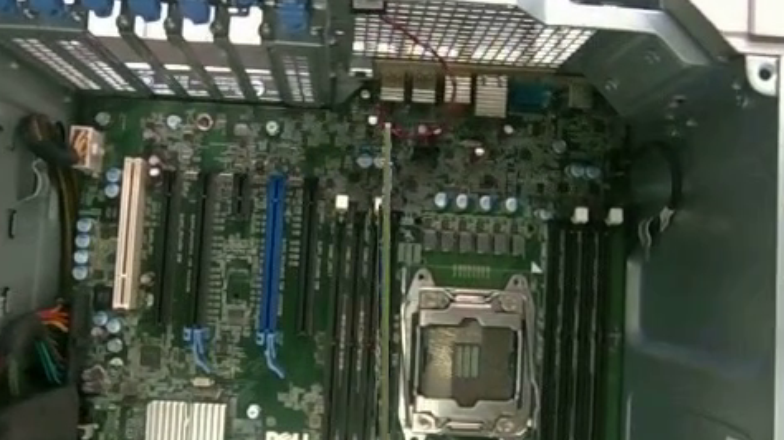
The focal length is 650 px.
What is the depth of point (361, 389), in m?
0.372
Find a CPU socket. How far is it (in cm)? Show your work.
Location: (468, 386)
Edge pixels: (466, 436), (471, 290)
Span in the image = √((471 - 466)² + (436 - 290)²) = 146 px
Real span ≈ 8.2 cm
Distance = focal length · real span / span in the image = 650 · 8.2 / 146 = 36.5 cm
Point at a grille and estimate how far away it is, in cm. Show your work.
Location: (478, 35)
Edge pixels: (355, 24), (583, 43)
Span in the image = √((583 - 355)² + (43 - 24)²) = 229 px
Real span ≈ 11.0 cm
Distance = focal length · real span / span in the image = 650 · 11.0 / 229 = 31.2 cm
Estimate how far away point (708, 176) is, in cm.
29.9
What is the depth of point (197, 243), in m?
0.370
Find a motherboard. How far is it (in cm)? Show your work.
Location: (364, 275)
Edge pixels: (84, 333), (618, 323)
Span in the image = √((618 - 84)² + (333 - 323)²) = 534 px
Real span ≈ 30.8 cm
Distance = focal length · real span / span in the image = 650 · 30.8 / 534 = 37.5 cm
